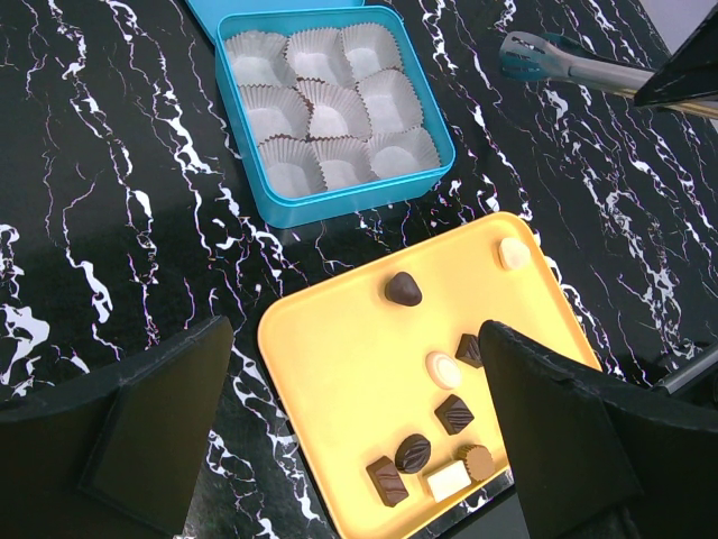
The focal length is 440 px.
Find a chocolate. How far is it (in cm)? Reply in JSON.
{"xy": [383, 472], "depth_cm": 35.7}
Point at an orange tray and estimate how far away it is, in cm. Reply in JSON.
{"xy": [344, 350], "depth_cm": 38.7}
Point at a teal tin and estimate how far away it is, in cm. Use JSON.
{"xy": [385, 193], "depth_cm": 40.4}
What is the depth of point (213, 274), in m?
0.374
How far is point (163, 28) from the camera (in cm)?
41.9
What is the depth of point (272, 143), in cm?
38.9
